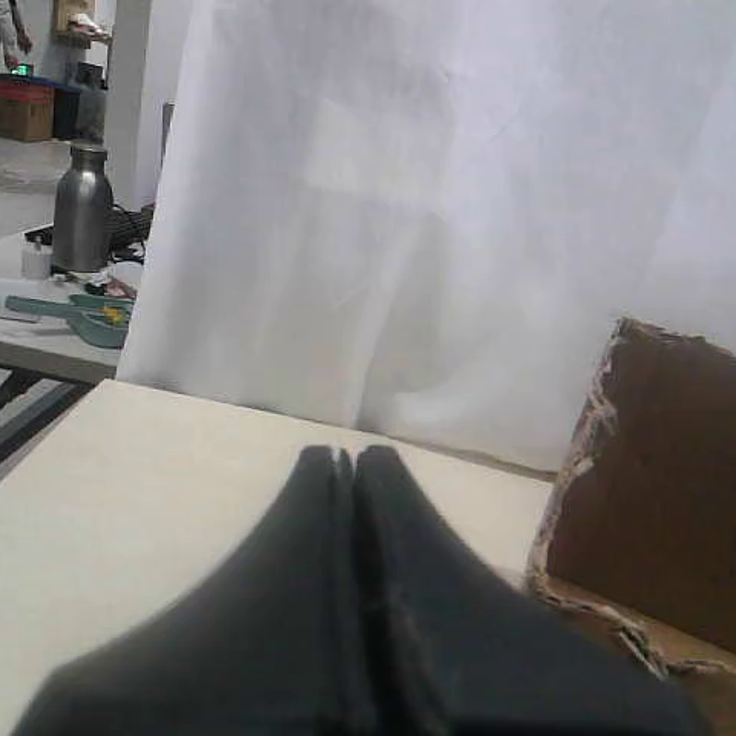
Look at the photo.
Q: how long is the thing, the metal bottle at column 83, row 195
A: 15.5 cm.
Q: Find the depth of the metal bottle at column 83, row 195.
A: 92.1 cm.
